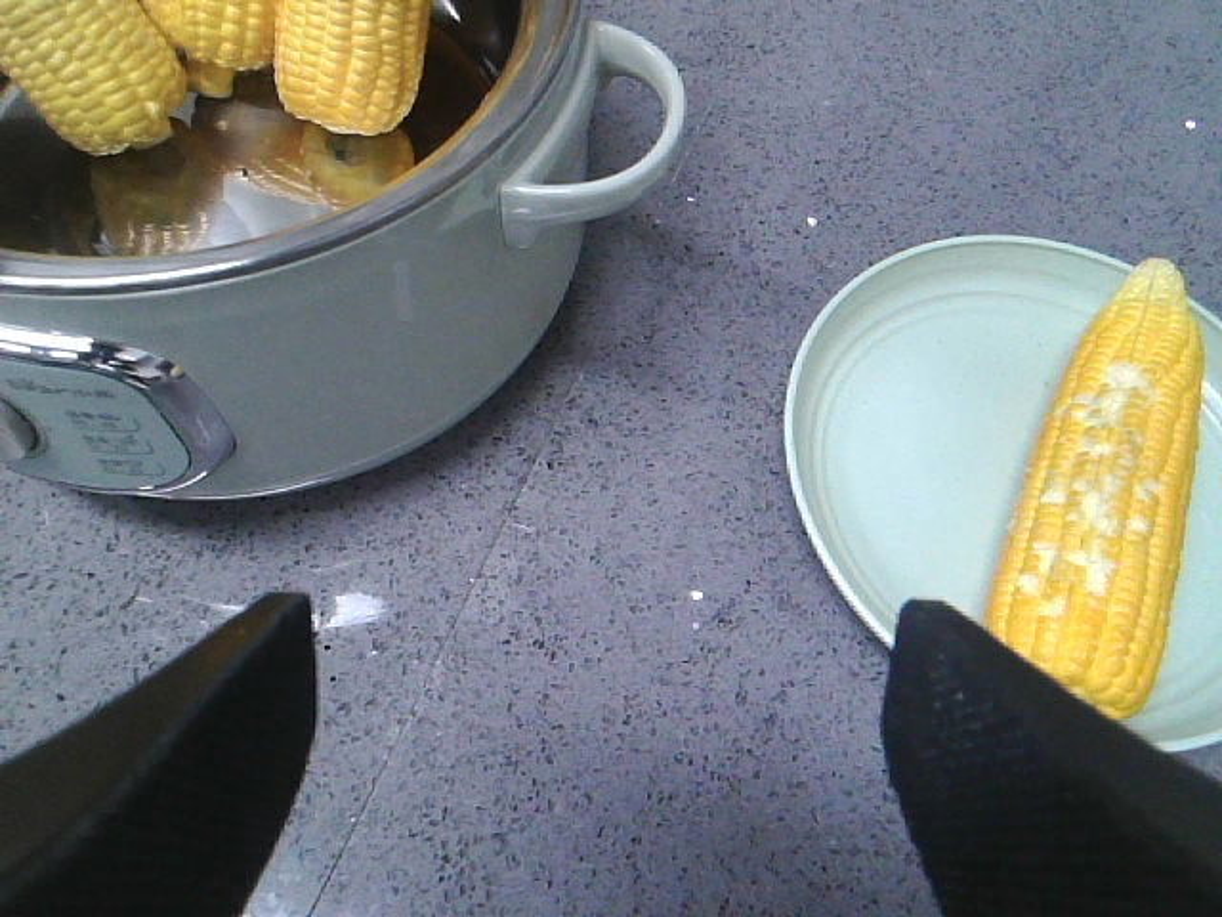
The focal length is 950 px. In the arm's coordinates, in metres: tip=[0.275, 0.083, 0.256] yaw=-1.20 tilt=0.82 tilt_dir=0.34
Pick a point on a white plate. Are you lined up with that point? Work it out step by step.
White plate: pixel (927, 371)
Spot straight below the gripper: (573, 801)
Offset right in the image: about 0.134 m
Offset up in the image: about 0.159 m
Image right, in the arm's axes = (cos(yaw), sin(yaw)) = (cos(-1.20), sin(-1.20)) = (0.362, -0.932)
Image up, in the arm's axes = (-sin(yaw), cos(yaw)) = (0.932, 0.362)
Move = offset right * image right + offset up * image up = 0.134 * (0.362, -0.932) + 0.159 * (0.932, 0.362) = (0.197, -0.067) m
Target = tip + move = (0.275, 0.083) + (0.197, -0.067) = (0.472, 0.016) m
Distance to move = sqrt(0.197^2 + (-0.067)^2) = 0.208 m
Lined up (within 0.02 m)? 0.208 >= 0.02, so no
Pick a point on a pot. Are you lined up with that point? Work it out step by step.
Pot: pixel (273, 342)
Spot straight below the gripper: (573, 801)
Offset right in the image: about -0.082 m
Offset up in the image: about 0.099 m
Image right, in the arm's axes = (cos(yaw), sin(yaw)) = (cos(-1.20), sin(-1.20)) = (0.362, -0.932)
Image up, in the arm's axes = (-sin(yaw), cos(yaw)) = (0.932, 0.362)
Move = offset right * image right + offset up * image up = -0.082 * (0.362, -0.932) + 0.099 * (0.932, 0.362) = (0.063, 0.112) m
Target = tip + move = (0.275, 0.083) + (0.063, 0.112) = (0.338, 0.195) m
Distance to move = sqrt(0.063^2 + 0.112^2) = 0.129 m
Lined up (within 0.02 m)? 0.129 >= 0.02, so no
